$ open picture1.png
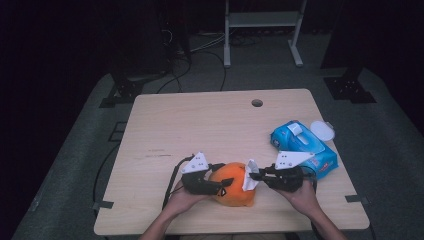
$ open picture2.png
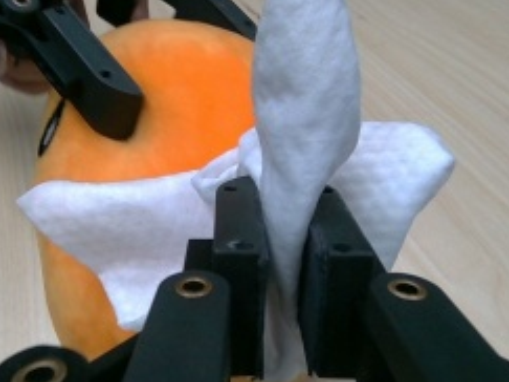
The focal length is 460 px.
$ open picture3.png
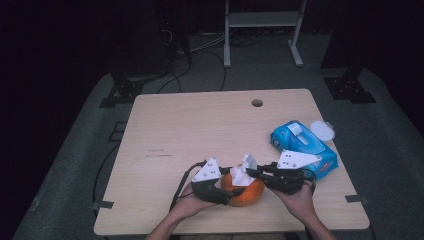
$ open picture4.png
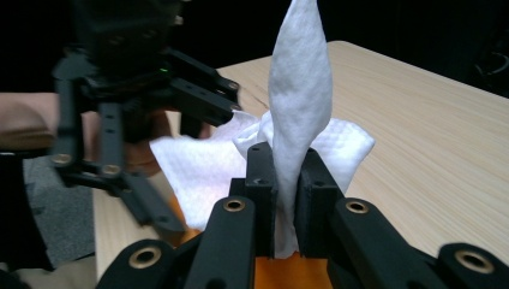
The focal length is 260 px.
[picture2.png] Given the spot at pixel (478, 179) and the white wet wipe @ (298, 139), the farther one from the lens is the spot at pixel (478, 179).
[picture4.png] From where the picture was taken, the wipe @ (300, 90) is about 7.2 cm away.
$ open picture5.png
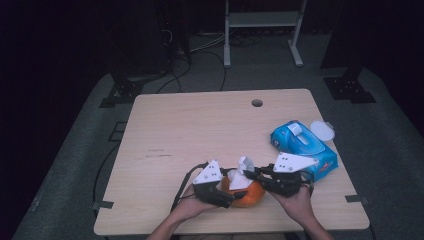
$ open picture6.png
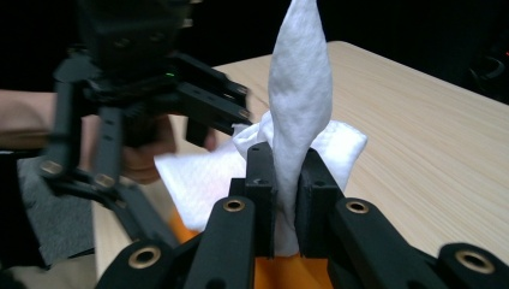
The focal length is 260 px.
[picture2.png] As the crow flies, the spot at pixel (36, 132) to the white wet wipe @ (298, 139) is 25.8 cm.
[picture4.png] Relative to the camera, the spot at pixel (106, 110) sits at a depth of 14.7 cm.
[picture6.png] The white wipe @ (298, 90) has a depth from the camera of 7.3 cm.
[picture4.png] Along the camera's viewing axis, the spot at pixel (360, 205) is 6.8 cm out.
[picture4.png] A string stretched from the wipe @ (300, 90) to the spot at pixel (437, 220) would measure 25.3 cm.
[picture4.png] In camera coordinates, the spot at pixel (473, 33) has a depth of 127.7 cm.
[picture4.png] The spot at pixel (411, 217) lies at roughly 25.1 cm from the camera.
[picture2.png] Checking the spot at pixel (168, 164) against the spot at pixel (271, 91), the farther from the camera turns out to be the spot at pixel (168, 164).
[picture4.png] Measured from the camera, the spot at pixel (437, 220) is 24.7 cm away.
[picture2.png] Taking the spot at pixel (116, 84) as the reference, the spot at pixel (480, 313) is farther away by 8.1 cm.
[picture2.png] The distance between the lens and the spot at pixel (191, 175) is 10.4 cm.
